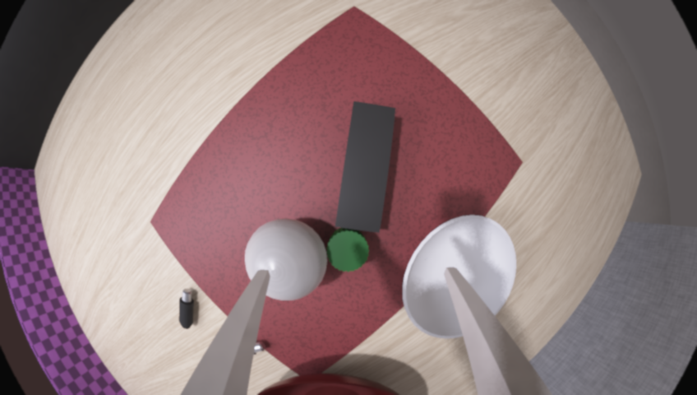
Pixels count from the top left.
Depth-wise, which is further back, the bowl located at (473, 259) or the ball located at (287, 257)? bowl
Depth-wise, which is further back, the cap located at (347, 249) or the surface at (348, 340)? surface at (348, 340)
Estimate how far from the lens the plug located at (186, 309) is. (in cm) 19.7
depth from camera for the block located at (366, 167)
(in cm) 19.0
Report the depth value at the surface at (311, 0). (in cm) 21.4
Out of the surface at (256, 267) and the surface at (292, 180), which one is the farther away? surface at (292, 180)
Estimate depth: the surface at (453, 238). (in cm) 20.9
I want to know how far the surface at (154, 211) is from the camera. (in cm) 21.3
